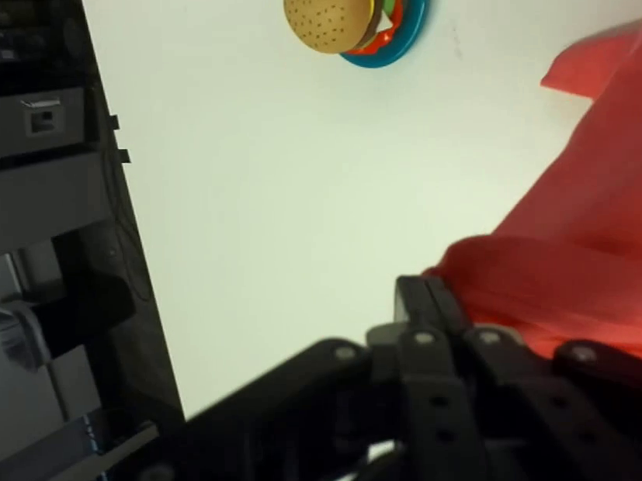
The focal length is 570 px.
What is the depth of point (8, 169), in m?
1.93
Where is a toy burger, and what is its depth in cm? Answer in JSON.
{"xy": [354, 2], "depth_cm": 36.1}
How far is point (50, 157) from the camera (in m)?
2.08
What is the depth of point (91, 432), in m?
2.66
